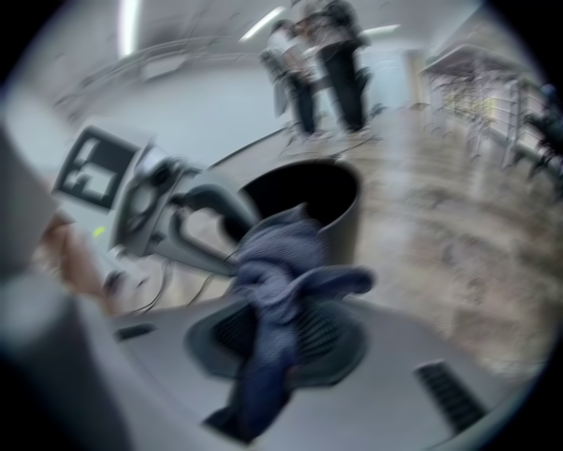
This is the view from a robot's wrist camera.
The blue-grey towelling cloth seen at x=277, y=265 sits 4.2 inches from the camera.
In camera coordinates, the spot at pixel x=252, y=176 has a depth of 47.1 inches.
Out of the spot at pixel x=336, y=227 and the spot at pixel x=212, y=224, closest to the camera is the spot at pixel x=336, y=227.
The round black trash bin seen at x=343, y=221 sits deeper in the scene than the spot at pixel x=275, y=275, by 0.8 inches.
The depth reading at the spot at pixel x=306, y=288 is 3.7 inches.
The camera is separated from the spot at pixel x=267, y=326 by 3.4 inches.
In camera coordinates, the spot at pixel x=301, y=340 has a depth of 3.4 inches.
